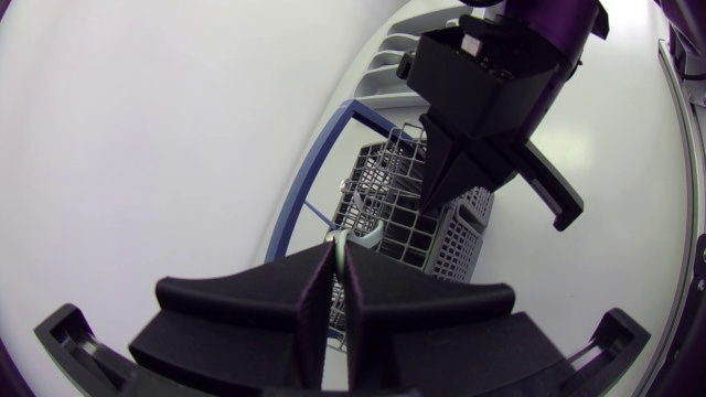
Q1. Camera-to-point (532, 304) range in millimeters? Just the number.
A1. 183

Q2. Point (520, 243) — depth in millimeters? Just the number.
A2. 227

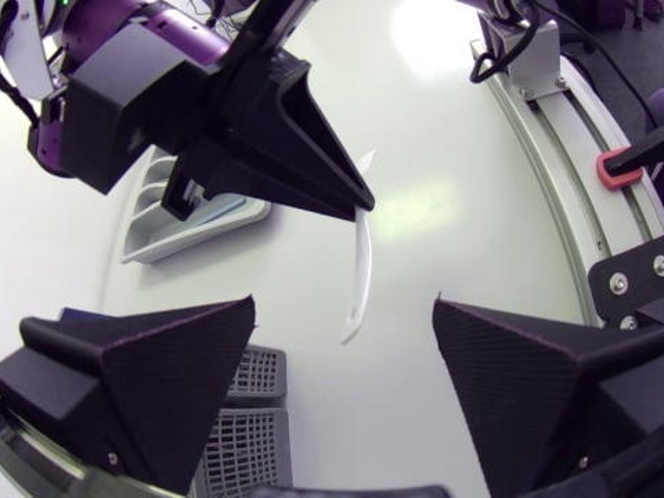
Q3. Camera-to-point (227, 205) range in millimeters? Just the number.
A3. 443

Q4. Point (235, 21) — depth in millimeters? Just the number.
A4. 980

